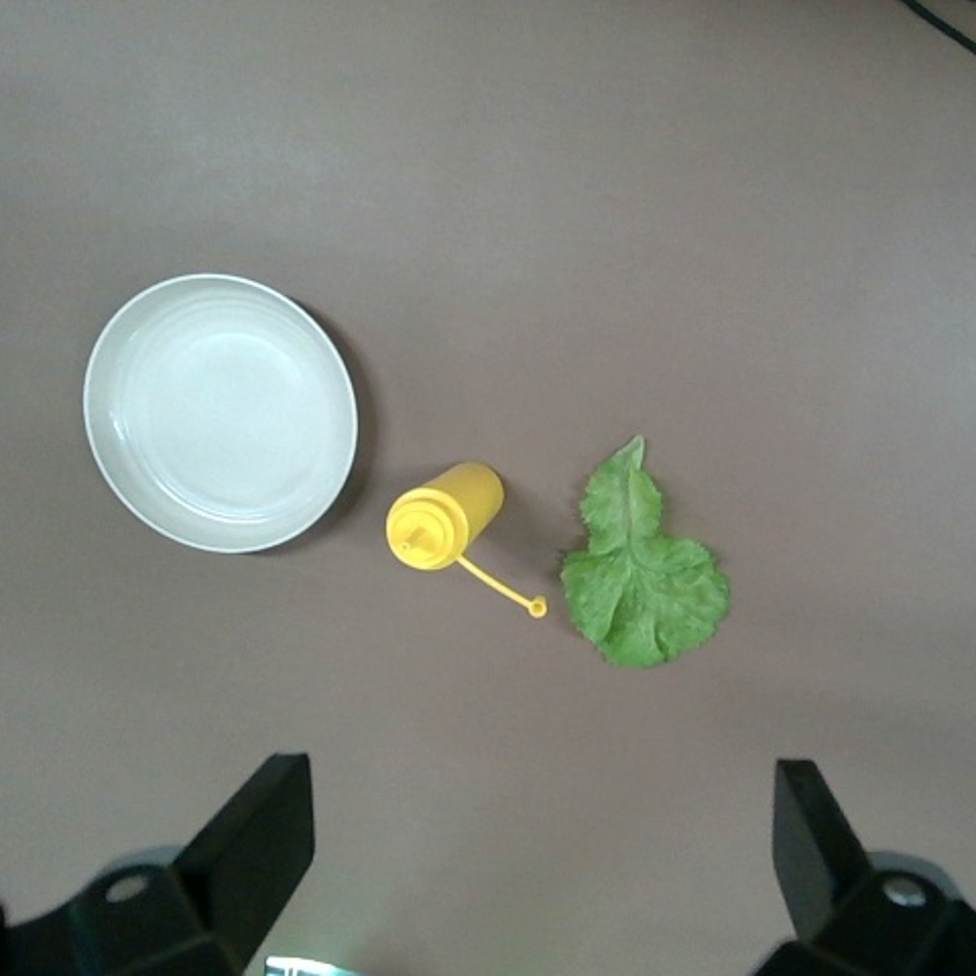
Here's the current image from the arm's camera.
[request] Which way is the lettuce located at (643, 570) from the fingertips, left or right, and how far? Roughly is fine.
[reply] That's 4 cm to the right.
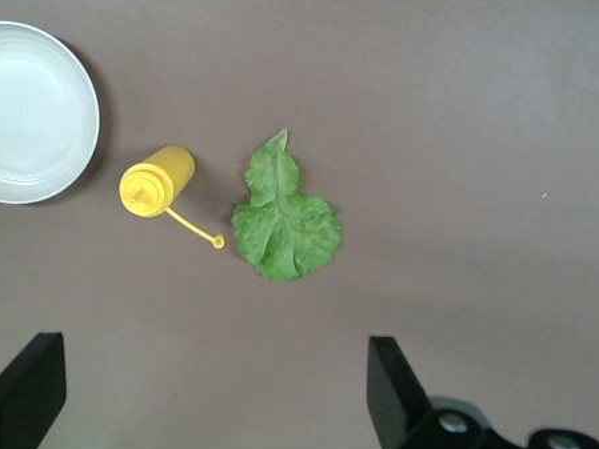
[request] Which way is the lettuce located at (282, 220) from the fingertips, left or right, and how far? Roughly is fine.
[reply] That's 4 cm to the right.
